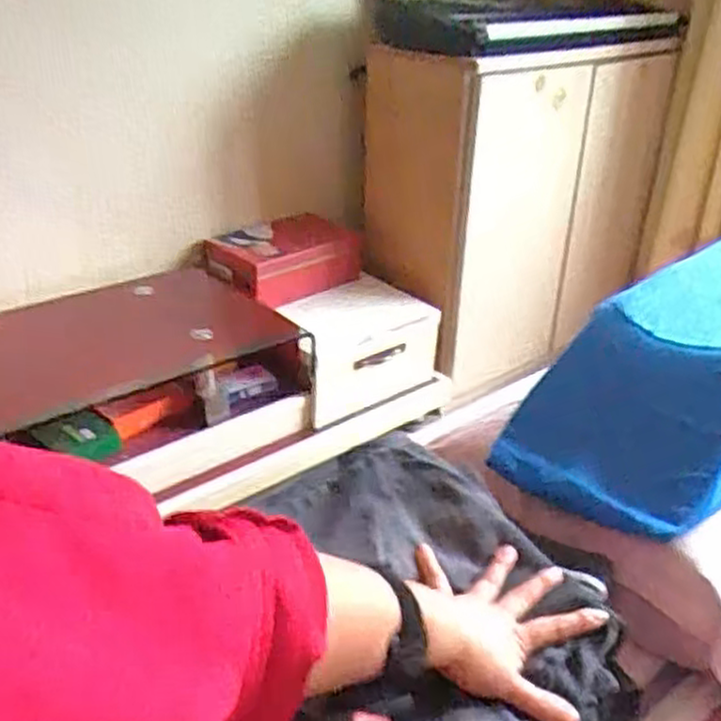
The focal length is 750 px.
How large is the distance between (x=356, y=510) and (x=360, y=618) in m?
0.210

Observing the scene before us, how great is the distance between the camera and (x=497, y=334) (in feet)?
6.491

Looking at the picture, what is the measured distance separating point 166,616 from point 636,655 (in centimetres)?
49.9

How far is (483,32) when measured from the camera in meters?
1.506

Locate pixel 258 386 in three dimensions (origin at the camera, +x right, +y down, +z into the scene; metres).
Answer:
(-0.207, 0.053, 1.518)

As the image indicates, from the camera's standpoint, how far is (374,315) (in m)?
1.640

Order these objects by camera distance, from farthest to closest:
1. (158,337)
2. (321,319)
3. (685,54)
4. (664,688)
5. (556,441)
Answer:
(685,54) > (321,319) > (158,337) > (556,441) > (664,688)

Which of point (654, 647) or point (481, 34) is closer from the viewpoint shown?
point (654, 647)

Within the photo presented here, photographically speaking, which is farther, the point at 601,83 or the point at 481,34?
the point at 601,83

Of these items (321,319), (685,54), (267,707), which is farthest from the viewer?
(685,54)

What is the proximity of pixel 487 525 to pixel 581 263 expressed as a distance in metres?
1.515

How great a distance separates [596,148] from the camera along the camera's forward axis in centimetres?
187.9

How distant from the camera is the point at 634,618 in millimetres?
644

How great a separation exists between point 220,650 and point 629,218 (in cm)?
202.7

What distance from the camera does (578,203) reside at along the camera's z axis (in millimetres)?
1976

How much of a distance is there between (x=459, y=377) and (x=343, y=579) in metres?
1.426

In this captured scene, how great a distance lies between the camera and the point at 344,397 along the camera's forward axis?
1.607 metres

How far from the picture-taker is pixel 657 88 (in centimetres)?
180.7

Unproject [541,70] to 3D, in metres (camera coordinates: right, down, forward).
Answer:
(0.382, -0.609, 1.562)

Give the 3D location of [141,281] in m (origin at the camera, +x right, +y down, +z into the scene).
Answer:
(-0.448, -0.162, 1.519)

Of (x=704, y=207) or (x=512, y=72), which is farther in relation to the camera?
(x=704, y=207)

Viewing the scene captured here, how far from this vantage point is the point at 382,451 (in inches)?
26.88

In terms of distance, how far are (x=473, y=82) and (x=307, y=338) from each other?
2.109 ft
